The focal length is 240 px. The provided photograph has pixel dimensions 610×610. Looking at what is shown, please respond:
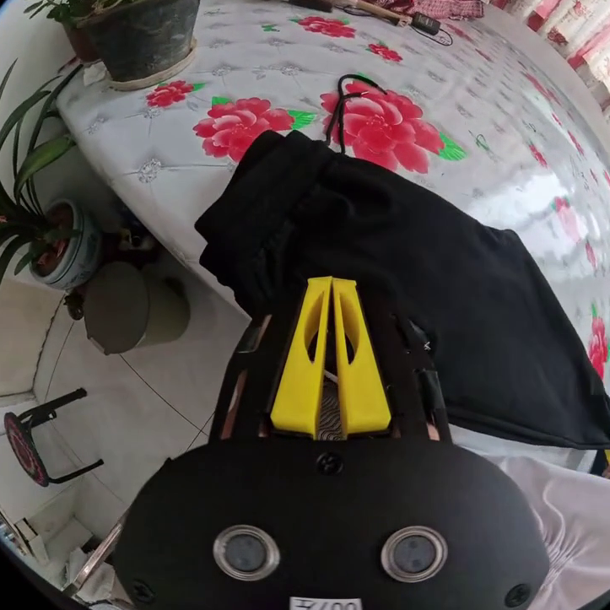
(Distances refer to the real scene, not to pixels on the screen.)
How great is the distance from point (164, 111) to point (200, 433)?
1.288m

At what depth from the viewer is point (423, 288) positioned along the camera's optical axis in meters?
0.237

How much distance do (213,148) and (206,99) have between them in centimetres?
12.6

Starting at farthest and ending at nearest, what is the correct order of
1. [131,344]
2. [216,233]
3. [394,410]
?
[131,344] > [216,233] > [394,410]

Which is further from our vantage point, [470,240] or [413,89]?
[413,89]

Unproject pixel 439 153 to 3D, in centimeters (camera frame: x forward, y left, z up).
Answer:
(31.3, -23.0, 26.0)

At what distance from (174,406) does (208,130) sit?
4.032 ft

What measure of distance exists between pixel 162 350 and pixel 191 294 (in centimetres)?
32.7

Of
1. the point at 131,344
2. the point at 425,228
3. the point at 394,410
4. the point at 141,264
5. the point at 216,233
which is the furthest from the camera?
the point at 141,264

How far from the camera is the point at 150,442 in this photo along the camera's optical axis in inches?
40.36

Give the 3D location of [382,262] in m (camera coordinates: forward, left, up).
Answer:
(0.227, -0.078, 0.042)

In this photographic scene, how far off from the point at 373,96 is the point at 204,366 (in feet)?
3.974

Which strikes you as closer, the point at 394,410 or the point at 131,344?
the point at 394,410

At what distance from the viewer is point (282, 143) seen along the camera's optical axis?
0.646 feet

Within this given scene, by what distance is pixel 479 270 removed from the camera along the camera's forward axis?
26.3 cm

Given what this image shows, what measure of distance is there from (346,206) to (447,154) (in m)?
0.293

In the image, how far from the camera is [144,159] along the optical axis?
0.253 meters

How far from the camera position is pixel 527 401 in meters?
0.279

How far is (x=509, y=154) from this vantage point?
35.0 cm

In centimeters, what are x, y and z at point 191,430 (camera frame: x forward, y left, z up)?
(107.0, 59.0, -64.8)

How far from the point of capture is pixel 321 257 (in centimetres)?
21.9

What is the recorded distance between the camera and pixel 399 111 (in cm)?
31.3

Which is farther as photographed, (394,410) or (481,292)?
(481,292)
